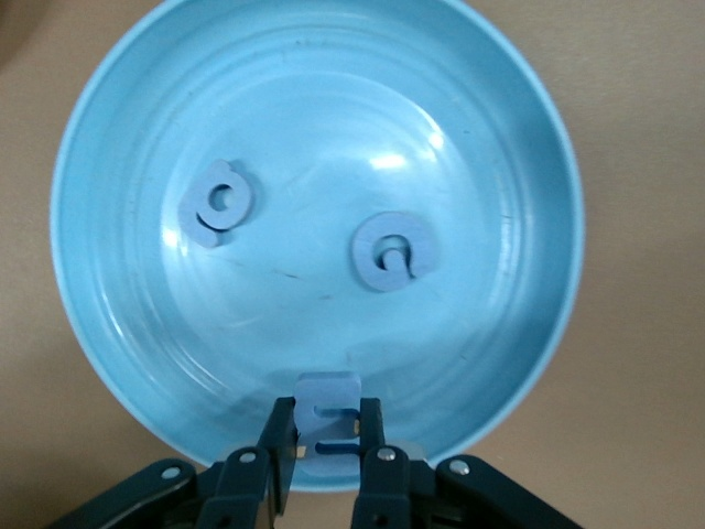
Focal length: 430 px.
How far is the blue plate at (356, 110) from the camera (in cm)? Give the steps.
Real size ≈ 19.6 cm
Opposite edges: (52, 231), (583, 231)
Size in the image = 583 - 52 = 531 px
Distance = focal length · real size / size in the image = 430 · 19.6 / 531 = 15.9 cm
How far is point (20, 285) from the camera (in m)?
0.190
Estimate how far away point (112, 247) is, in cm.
17.2
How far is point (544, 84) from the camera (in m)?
0.175
